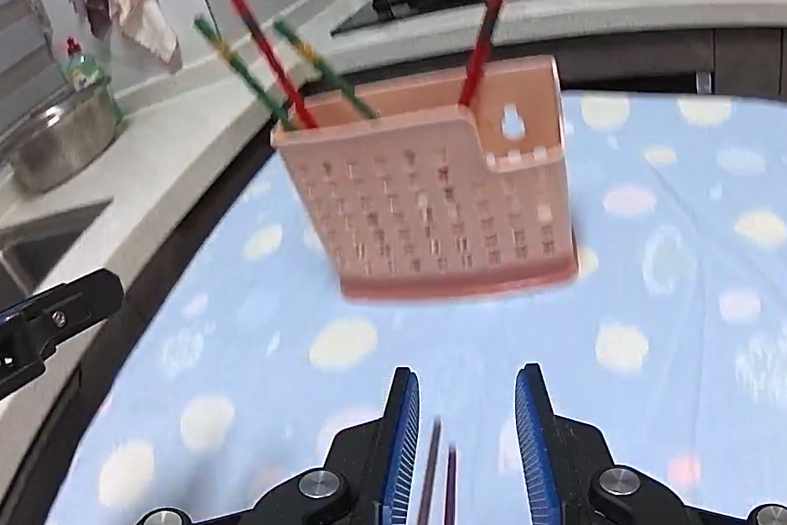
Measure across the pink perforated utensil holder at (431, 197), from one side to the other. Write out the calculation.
True span ≈ 15.9 cm
Opposite edges: (409, 76), (444, 297)
Span in the image = √((444 − 409)² + (297 − 76)²) = 224 px
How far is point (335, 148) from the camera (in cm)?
31.1
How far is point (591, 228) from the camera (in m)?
0.407
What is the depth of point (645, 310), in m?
0.331
